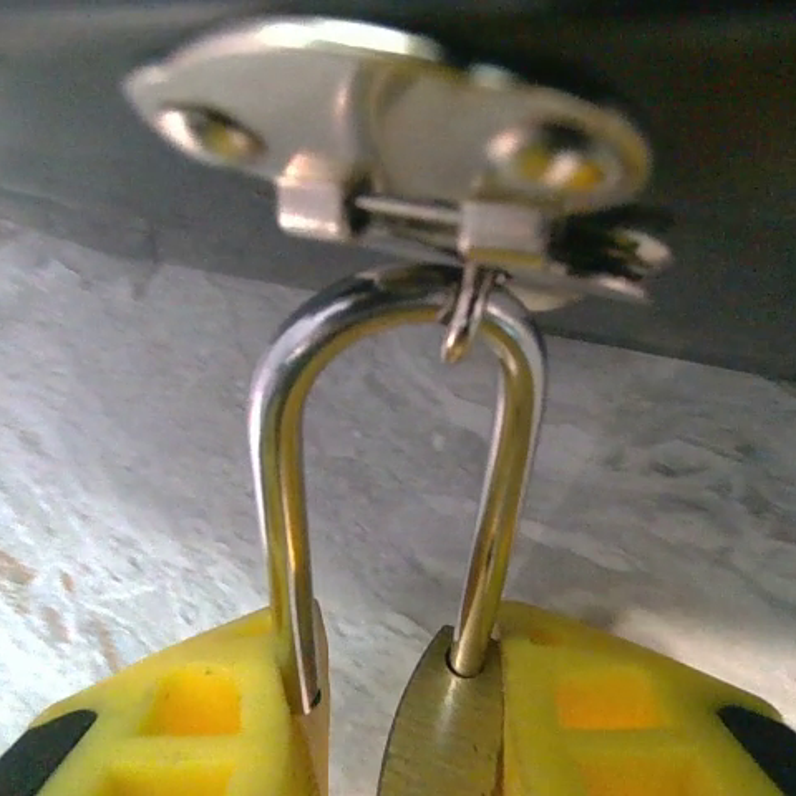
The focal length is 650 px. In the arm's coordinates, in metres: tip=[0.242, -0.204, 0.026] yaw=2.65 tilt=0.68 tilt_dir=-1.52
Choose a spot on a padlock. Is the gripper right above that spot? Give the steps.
Padlock: at (440, 737)
Where the gripper would land: (429, 625)
Error right in the picture ~ 0.007 m
Error up in the picture ~ -0.010 m
Picture right, in the arm's axes = (cos(yaw), sin(yaw)) = (cos(2.65), sin(2.65)) = (-0.882, 0.472)
Picture up, in the arm's axes = (-sin(yaw), cos(yaw)) = (-0.472, -0.882)
Move = error right * picture right + error up * picture up = 0.007 * (-0.882, 0.472) + (-0.010) * (-0.472, -0.882) = (-0.001, 0.012) m
Goal = tip + move = (0.242, -0.204) + (-0.001, 0.012) = (0.241, -0.192) m
Distance to move = sqrt((-0.001)**2 + 0.012**2) = 0.012 m
Lined up (within 0.02 m)? 0.012 < 0.02, so yes
